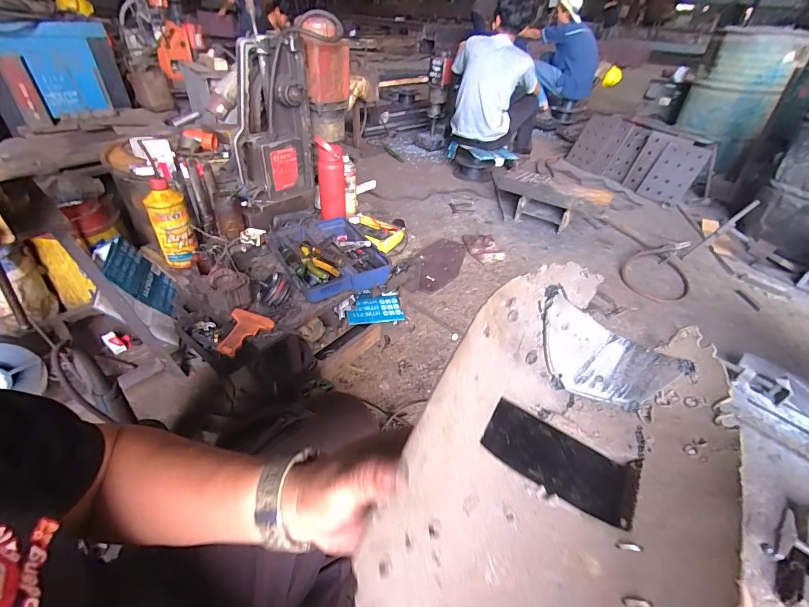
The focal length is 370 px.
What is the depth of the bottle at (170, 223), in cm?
91.0
